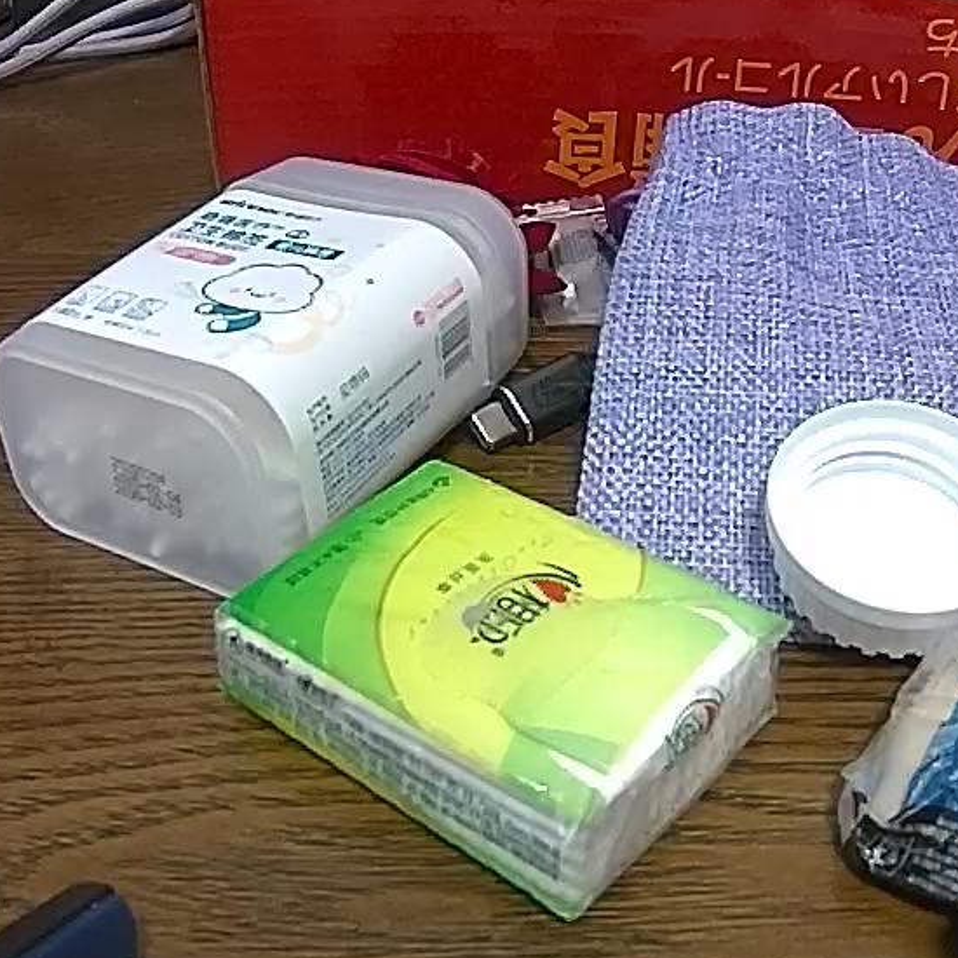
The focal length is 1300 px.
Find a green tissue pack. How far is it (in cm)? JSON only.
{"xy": [502, 699], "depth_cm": 16.2}
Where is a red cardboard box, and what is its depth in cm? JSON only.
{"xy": [737, 47], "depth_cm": 29.8}
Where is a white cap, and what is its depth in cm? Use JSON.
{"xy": [892, 511], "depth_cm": 19.2}
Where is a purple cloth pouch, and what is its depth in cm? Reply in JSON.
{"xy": [840, 347], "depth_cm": 22.7}
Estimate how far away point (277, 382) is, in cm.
18.9
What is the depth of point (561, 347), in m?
0.280
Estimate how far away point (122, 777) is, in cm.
17.8
